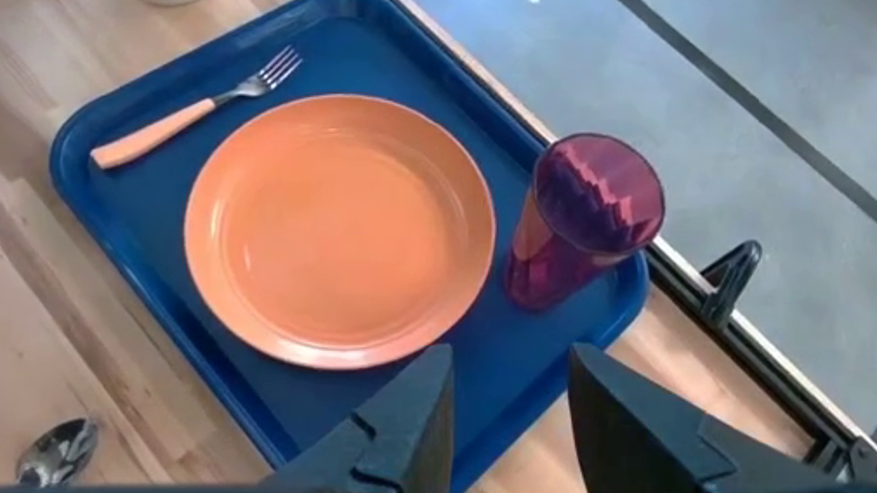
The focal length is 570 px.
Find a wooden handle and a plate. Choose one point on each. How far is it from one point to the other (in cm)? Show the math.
Wooden handle: pixel (112, 155), depth ≈ 47.7 cm
Plate: pixel (339, 226), depth ≈ 49.1 cm
Difference across the image ≈ 20.1 cm
Depth difference = 49.1 - 47.7 = 1.4 cm
Total distance = √(difference across the image² + depth difference²) = √(20.1² + 1.4²) = 20.1 cm
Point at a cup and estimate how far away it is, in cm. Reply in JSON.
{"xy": [594, 207], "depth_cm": 36.1}
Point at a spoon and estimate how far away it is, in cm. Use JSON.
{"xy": [54, 460], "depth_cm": 39.6}
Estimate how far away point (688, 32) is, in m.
1.978
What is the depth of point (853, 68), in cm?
204.6
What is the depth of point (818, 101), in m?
1.949
